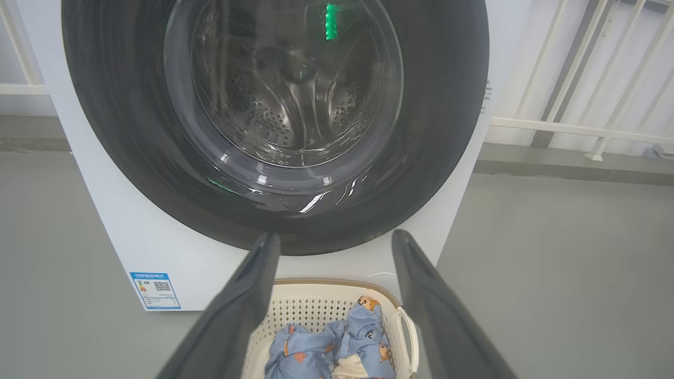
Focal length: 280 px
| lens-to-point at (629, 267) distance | 81.6 cm |
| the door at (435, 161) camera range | 38.9 cm |
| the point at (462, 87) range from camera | 33.6 cm |
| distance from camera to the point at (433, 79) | 34.3 cm |
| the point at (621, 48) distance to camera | 107.6 cm |
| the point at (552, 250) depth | 85.9 cm |
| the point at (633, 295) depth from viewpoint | 72.2 cm |
